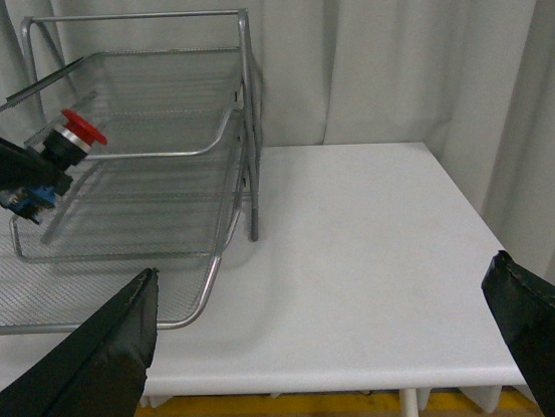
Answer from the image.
what's the side-to-side gap from the fingers to the button at (71, 136)
Use m. Use a full sentence.

Lining my fingers up with the button at (71, 136) takes a sideways move of 0.142 m left.

Distance from the jaw tips to the button at (71, 136) along the approach axis? Use m. Use a full sentence.

Only counting the approach direction, the button at (71, 136) is forward of the fingertip plane by 0.168 m.

